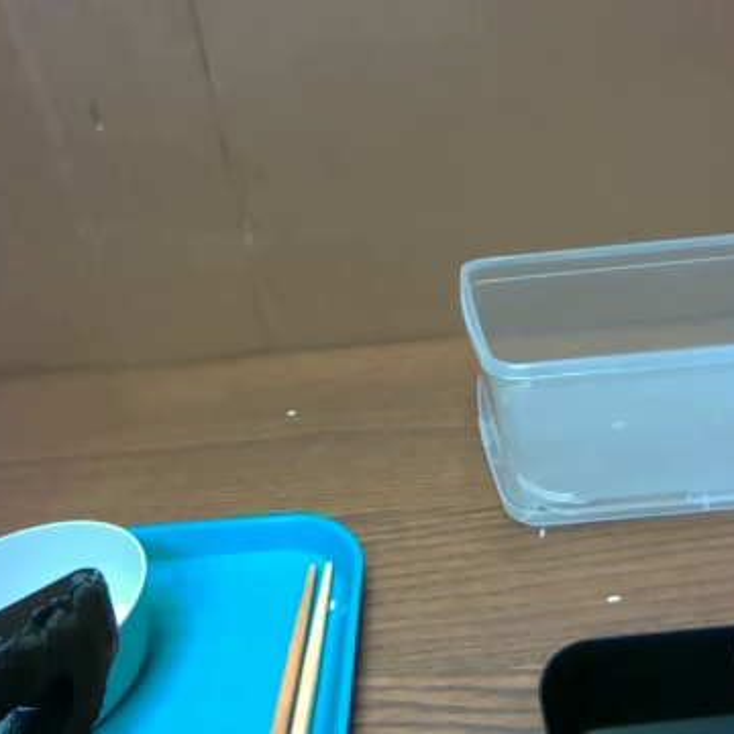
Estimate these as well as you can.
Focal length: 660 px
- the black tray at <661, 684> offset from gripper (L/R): 3.6 inches right
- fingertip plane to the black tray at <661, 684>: 4.4 inches
